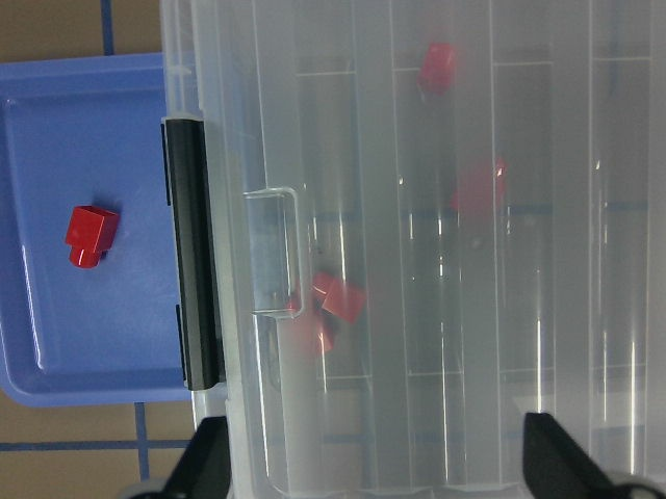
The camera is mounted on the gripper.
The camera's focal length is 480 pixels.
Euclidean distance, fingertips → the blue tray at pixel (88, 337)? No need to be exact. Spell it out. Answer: Forty-two centimetres
